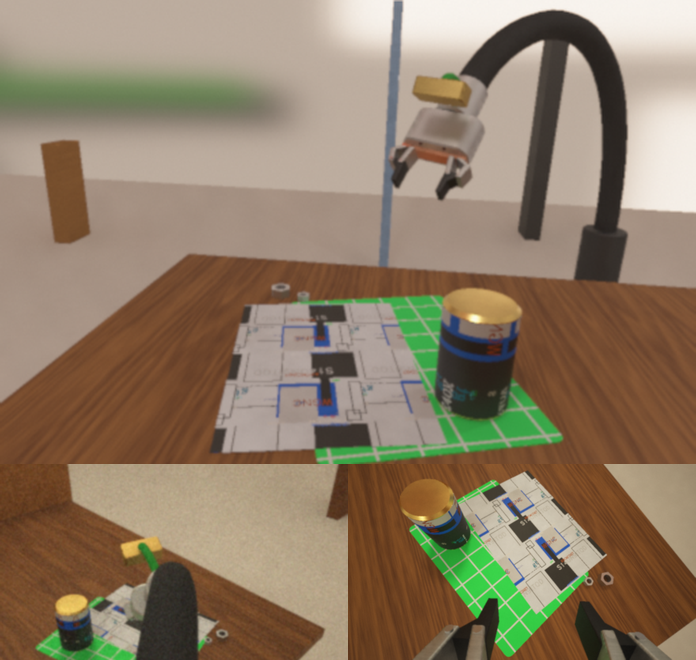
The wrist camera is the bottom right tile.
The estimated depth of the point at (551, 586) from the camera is 0.293 m.
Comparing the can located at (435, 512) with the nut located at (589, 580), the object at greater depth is the nut.
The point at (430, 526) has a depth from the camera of 0.211 m.
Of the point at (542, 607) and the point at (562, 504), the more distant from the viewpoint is the point at (562, 504).
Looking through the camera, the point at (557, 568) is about 0.307 m away.
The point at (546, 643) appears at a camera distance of 0.261 m.
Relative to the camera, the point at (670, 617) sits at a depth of 0.297 m.
